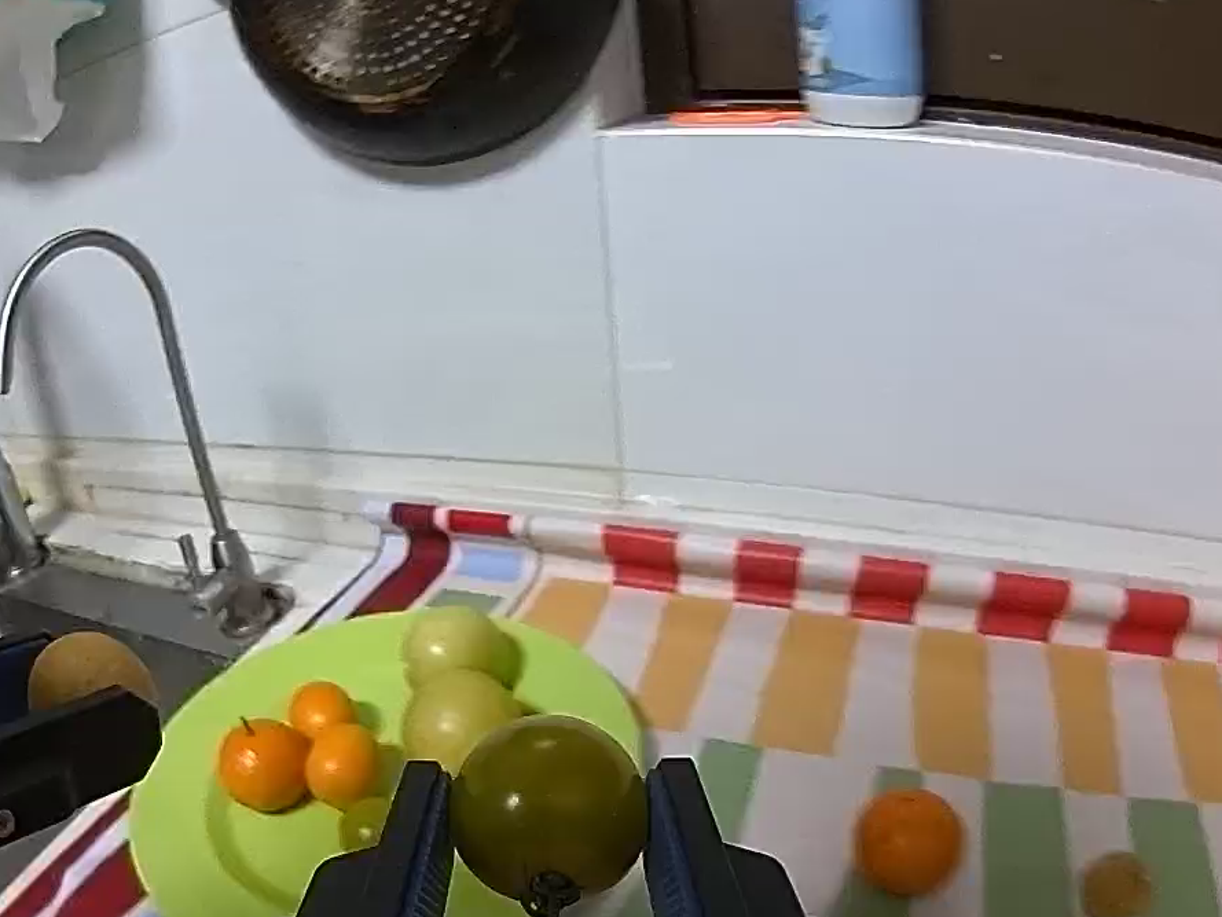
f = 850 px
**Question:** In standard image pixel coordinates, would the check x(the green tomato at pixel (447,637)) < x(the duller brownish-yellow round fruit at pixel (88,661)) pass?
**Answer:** No

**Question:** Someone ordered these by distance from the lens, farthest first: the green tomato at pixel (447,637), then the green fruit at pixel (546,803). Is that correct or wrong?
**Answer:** Correct

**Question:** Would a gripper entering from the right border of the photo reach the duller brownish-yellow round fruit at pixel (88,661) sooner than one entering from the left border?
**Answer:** No

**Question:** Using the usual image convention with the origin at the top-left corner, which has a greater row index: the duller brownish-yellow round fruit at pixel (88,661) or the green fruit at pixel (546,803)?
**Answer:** The green fruit

